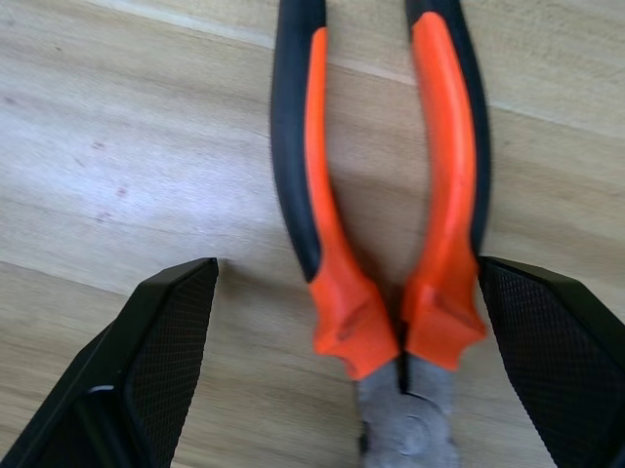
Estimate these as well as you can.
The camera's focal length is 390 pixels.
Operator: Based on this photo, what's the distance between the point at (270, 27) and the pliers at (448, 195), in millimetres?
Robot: Estimated: 64 mm.
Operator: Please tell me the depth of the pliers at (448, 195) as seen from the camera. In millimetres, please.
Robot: Around 94 mm.
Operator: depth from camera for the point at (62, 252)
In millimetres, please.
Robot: Its depth is about 106 mm.
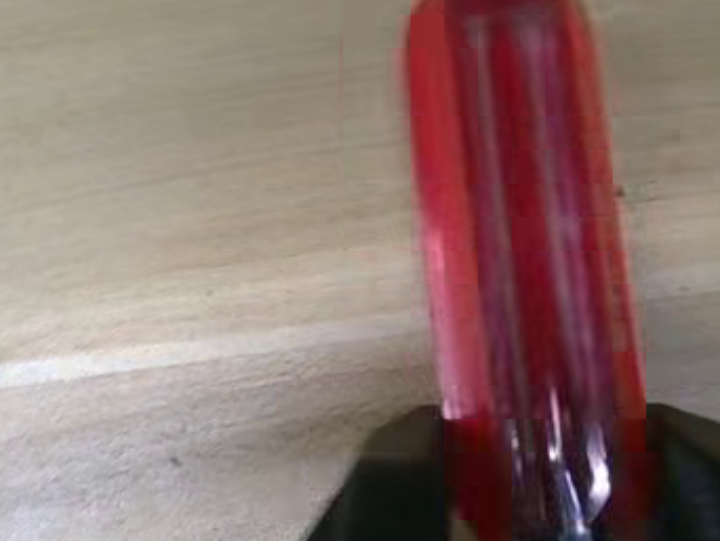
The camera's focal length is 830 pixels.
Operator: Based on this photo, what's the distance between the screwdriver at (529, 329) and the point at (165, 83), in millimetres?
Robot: Estimated: 67 mm.
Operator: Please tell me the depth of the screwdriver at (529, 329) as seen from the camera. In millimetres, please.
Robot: Around 89 mm.
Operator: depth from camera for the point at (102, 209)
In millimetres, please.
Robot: Its depth is about 124 mm.
